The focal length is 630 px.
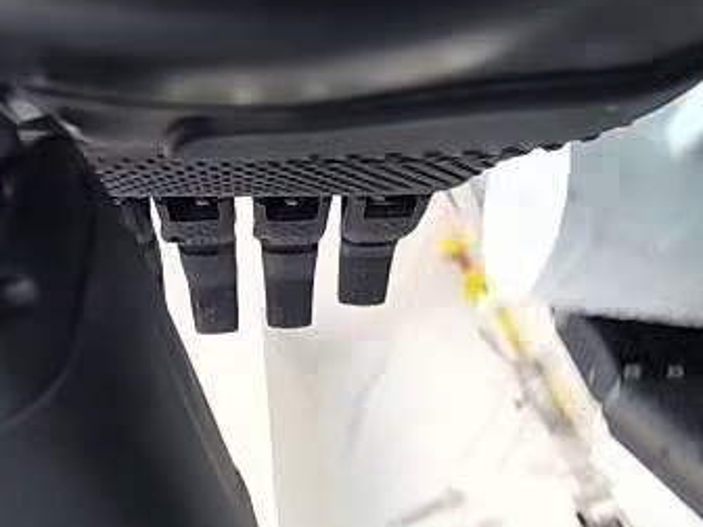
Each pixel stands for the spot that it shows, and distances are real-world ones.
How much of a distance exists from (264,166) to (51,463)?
51mm

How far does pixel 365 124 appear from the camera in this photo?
0.241ft

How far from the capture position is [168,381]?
80mm

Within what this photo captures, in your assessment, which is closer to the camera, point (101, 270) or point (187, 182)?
point (101, 270)

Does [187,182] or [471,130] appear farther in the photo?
[187,182]

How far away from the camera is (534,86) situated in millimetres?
71

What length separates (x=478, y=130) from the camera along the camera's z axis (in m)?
0.079

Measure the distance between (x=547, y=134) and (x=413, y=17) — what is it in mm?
30

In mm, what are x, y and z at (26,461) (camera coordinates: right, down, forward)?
(-36, 22, 65)

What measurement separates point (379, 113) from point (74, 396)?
0.046 meters

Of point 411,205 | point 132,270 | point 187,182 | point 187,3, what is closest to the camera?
point 187,3

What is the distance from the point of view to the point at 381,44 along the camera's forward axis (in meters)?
0.060

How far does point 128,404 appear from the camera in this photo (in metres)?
0.073

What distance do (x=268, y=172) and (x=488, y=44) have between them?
0.047 metres

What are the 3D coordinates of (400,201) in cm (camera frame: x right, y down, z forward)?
(1.2, -1.6, 16.5)

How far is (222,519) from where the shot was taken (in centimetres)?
9.2

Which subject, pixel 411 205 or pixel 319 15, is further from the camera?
pixel 411 205

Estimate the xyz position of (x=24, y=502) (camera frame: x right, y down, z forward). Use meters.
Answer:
(-0.037, 0.027, 0.067)

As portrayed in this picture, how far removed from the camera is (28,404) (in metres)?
0.063

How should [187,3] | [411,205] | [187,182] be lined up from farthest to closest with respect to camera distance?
[411,205]
[187,182]
[187,3]

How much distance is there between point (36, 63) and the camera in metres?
0.053

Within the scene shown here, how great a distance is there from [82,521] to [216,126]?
4.9 cm

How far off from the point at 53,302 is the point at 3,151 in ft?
0.055
